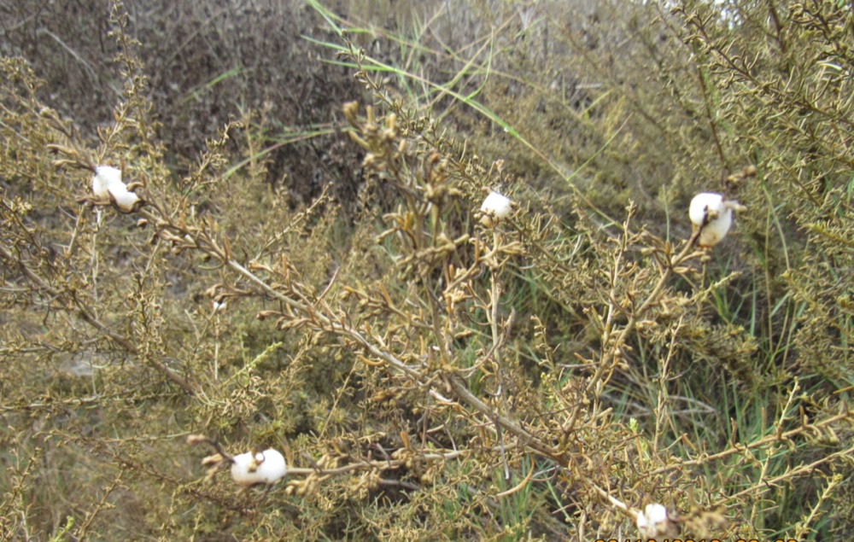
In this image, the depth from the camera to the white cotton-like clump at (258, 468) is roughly 23.1 cm.
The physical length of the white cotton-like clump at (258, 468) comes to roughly 1.4 cm.
